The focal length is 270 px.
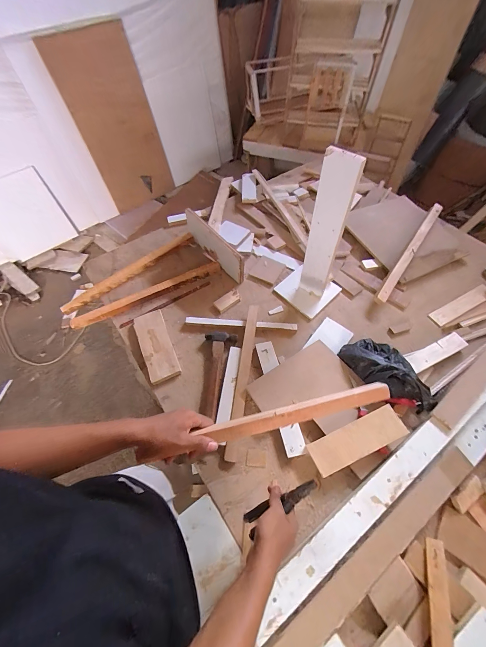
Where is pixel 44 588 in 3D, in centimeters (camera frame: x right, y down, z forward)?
(-17.6, 23.6, 24.1)

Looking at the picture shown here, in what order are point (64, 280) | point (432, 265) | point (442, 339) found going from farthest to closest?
1. point (64, 280)
2. point (432, 265)
3. point (442, 339)

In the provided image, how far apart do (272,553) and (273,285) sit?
0.67m

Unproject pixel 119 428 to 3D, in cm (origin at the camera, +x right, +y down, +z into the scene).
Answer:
(-19.2, 16.3, 42.2)

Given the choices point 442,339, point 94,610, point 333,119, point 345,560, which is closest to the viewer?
point 94,610

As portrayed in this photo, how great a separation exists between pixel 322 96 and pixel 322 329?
159.3 cm

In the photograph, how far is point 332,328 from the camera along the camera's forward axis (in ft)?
2.60

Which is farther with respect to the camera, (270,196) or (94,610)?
(270,196)

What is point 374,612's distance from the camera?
1.569 feet

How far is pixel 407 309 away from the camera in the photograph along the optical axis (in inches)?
32.67

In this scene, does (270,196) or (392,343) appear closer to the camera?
(392,343)

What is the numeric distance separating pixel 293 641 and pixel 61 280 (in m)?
2.17

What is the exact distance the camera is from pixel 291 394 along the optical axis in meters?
0.68

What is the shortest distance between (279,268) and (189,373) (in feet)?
1.53

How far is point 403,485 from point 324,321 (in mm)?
430

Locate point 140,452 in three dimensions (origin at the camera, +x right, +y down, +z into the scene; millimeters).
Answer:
(-170, 214, 451)

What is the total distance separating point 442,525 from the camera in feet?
1.78

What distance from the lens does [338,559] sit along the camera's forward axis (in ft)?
1.63

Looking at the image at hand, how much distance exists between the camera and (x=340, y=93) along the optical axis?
1605mm

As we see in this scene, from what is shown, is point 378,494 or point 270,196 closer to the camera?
point 378,494

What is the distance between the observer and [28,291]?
184.3 centimetres

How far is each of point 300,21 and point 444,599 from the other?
2635 millimetres

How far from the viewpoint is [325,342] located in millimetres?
770
